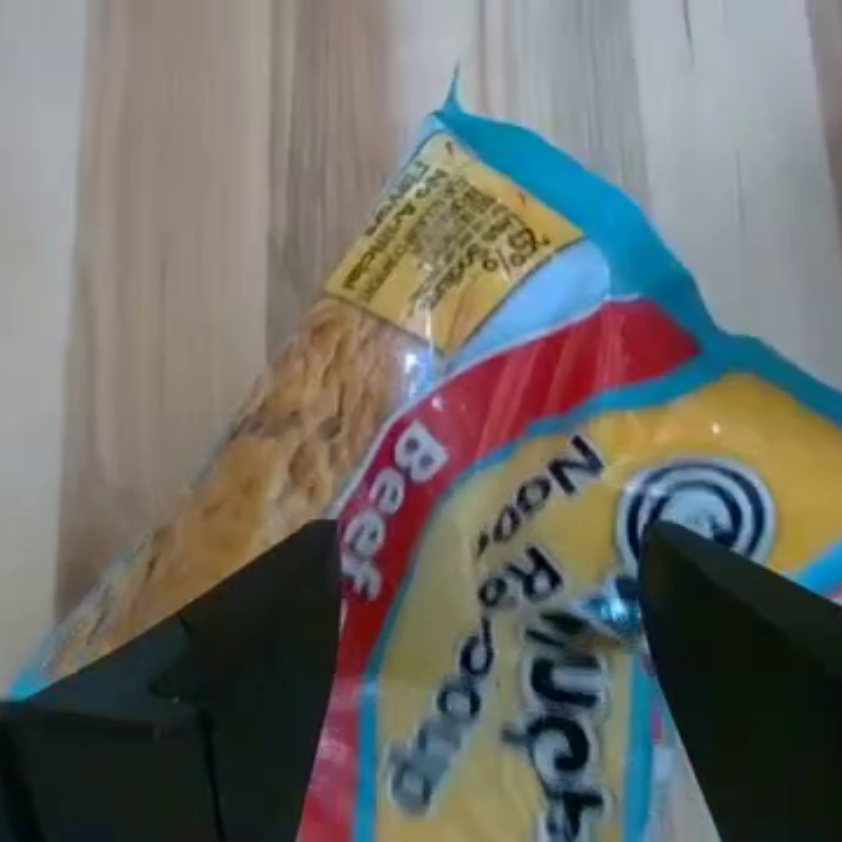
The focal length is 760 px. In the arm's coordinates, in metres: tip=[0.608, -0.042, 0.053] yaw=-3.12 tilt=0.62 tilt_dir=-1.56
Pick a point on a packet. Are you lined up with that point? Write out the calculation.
Packet: at (511, 408)
Where the gripper would land if lowered straight down: (498, 555)
Gap right in the picture ~ 0.001 m
Gap up in the picture ~ 0.021 m
Picture right, in the arm's axes = (cos(yaw), sin(yaw)) = (cos(-3.12), sin(-3.12)) = (-1.000, -0.022)
Picture up, in the arm's axes = (-sin(yaw), cos(yaw)) = (0.022, -1.000)
Move = gap right * picture right + gap up * picture up = 0.001 * (-1.000, -0.022) + 0.021 * (0.022, -1.000) = (-0.001, -0.021) m
Target = tip + move = (0.608, -0.042) + (-0.001, -0.021) = (0.607, -0.063) m
Length of the move = sqrt((-0.001)**2 + (-0.021)**2) = 0.021 m
Lined up (within 0.02 m)? 0.021 >= 0.02, so no
